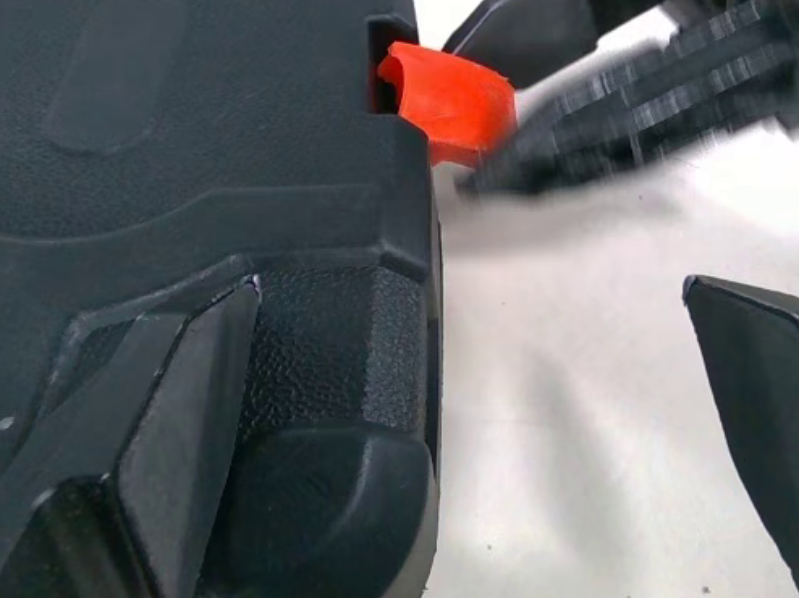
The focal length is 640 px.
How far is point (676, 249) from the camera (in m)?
0.19
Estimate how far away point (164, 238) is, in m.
0.11
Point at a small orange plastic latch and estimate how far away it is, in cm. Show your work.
Position in the image: (453, 97)
Endpoints: (418, 46), (489, 149)
Span in the image = sqrt((489 - 418)^2 + (149 - 46)^2) = 125 px
True span: about 3.0 cm
Depth = focal length * true span / span in the image = 640 * 3.0 / 125 = 15.4 cm
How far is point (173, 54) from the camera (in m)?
0.14
